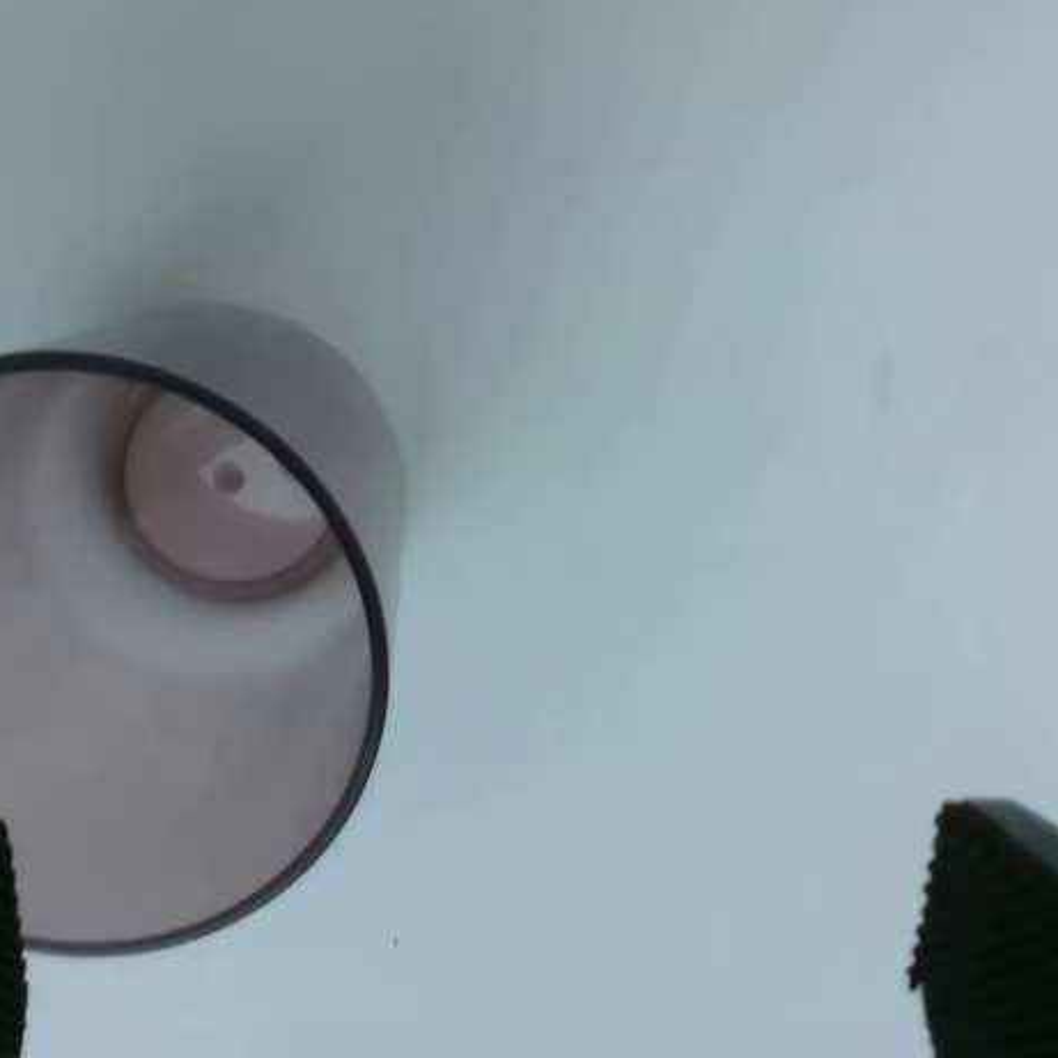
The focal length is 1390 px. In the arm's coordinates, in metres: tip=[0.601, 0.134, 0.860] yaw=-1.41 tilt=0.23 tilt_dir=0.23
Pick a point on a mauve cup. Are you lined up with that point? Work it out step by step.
Mauve cup: at (79, 597)
Where the gripper would land: (458, 586)
Gap right in the picture ≈ -0.060 m
Gap up in the picture ≈ 0.001 m
Picture right, in the arm's axes = (cos(yaw), sin(yaw)) = (cos(-1.41), sin(-1.41)) = (0.160, -0.987)
Picture up, in the arm's axes = (-sin(yaw), cos(yaw)) = (0.987, 0.160)
Move = gap right × picture right + gap up × picture up = -0.060 × (0.160, -0.987) + 0.001 × (0.987, 0.160) = (-0.009, 0.059) m
Goal = tip + move = (0.601, 0.134) + (-0.009, 0.059) = (0.592, 0.193) m
Length of the move = √((-0.009)² + 0.059²) = 0.060 m
Lined up (within 0.02 m)? 0.060 ≥ 0.02, so no
